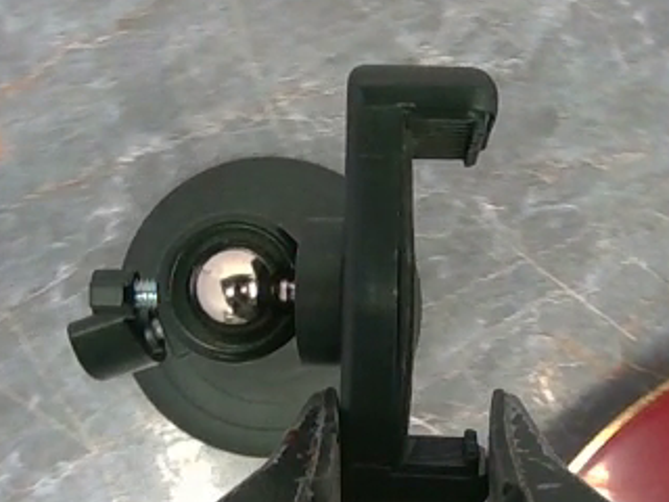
depth at the spot at <368, 160> (millimetres): 143
depth of the spot at <651, 34> (millimetres): 334
distance camera to the spot at <598, 358> (millimetres): 320
camera-to-spot at <659, 49> distance (millimetres): 334
viewer distance to the spot at <34, 275> (millimetres): 319
the spot at <657, 367> depth estimate (millimetres): 321
camera depth of the spot at <17, 312> (millimetres): 318
est. distance the spot at <598, 358> to the spot at <368, 160> (millimetres): 212
